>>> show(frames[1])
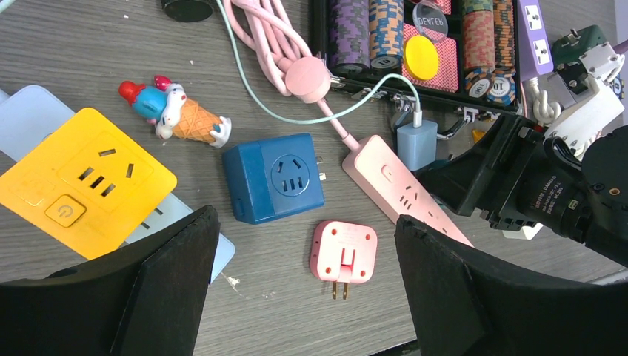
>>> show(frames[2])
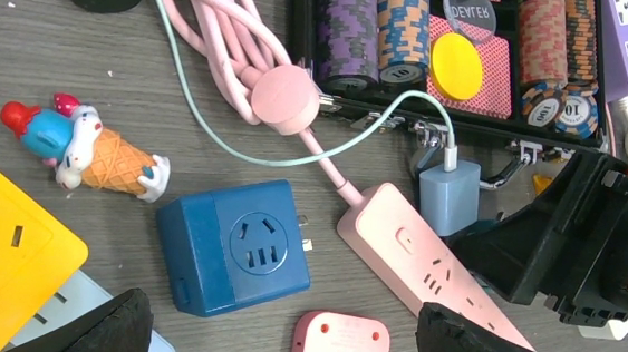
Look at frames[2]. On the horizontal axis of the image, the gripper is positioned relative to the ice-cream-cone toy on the right.
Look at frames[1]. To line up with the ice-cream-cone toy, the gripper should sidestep left.
